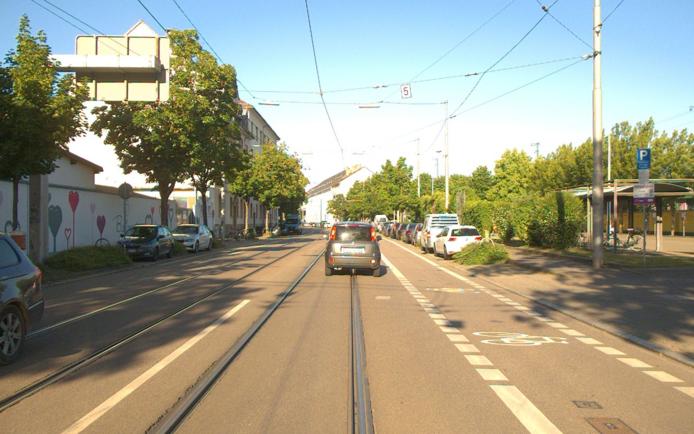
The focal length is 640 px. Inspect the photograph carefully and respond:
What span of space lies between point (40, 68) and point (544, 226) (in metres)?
19.7

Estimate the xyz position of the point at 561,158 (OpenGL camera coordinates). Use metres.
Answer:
(26.14, 6.79, -76.95)

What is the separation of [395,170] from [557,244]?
131ft

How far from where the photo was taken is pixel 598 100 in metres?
19.7

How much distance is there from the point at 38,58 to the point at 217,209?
131ft

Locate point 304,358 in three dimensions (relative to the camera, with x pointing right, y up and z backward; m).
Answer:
(-0.48, -1.51, -7.13)

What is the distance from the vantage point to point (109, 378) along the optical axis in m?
6.39

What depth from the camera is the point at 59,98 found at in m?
17.6

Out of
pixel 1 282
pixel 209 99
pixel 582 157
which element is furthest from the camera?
pixel 582 157

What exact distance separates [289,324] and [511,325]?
11.3 ft

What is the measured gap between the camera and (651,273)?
1689 cm

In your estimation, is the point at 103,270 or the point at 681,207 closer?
the point at 103,270

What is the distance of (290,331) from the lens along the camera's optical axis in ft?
29.4

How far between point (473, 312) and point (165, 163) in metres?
22.9

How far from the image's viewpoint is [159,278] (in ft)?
59.3

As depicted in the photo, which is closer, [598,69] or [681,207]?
[598,69]

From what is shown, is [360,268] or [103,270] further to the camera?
[103,270]

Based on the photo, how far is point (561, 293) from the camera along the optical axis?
14.2m

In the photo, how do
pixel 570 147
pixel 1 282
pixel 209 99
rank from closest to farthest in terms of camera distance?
pixel 1 282, pixel 209 99, pixel 570 147

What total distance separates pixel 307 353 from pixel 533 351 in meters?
2.84

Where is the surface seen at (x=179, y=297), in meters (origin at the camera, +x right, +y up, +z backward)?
(-3.47, -1.59, -13.25)

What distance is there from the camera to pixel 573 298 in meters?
13.3

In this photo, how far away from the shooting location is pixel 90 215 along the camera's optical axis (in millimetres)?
29472
